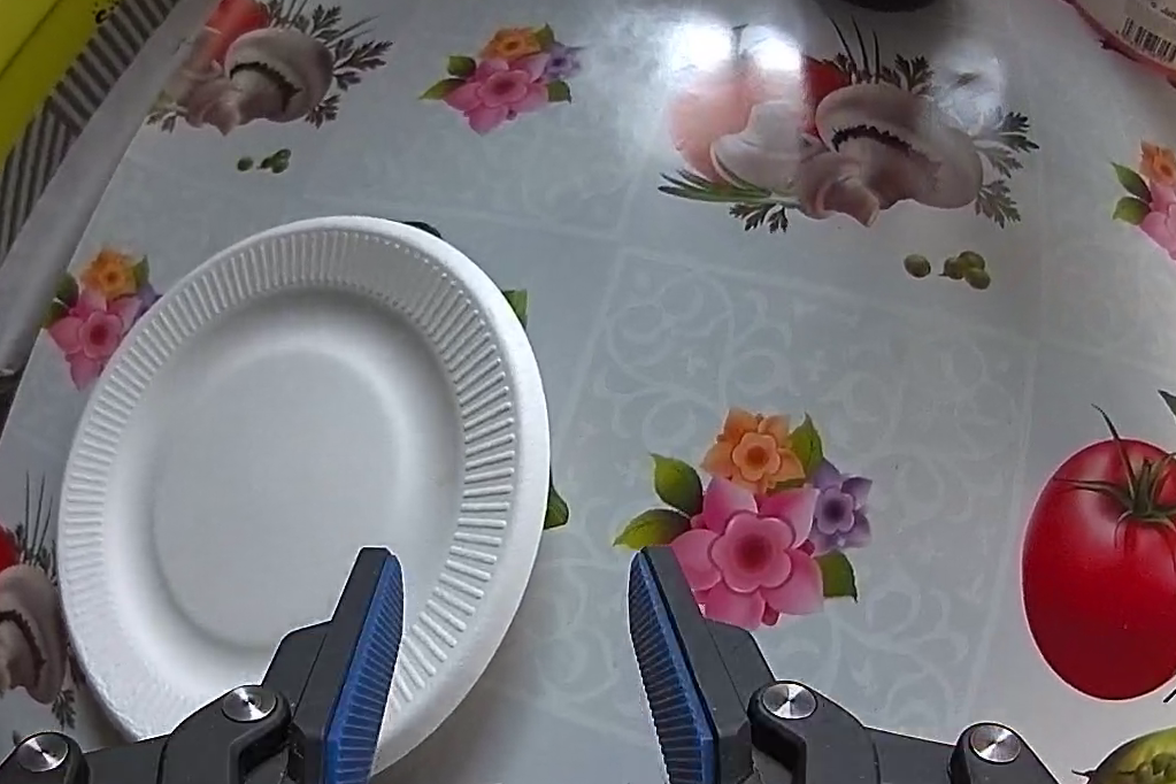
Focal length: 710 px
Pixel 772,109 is 0 inches above the work surface.
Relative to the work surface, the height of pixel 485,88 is 0 inches.
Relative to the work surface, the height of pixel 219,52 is 1 inch.
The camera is 7 inches above the work surface.
